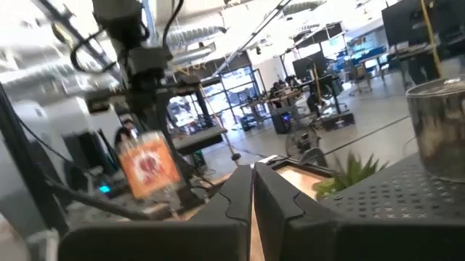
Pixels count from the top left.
If I add a logo on one half, which half makes it overlap the potted plant at (346, 177), right or left?
Options: right | left
right
Would you be wrong to say the potted plant at (346, 177) is in neither the centre nor the right of the picture?
Options: no | yes
yes
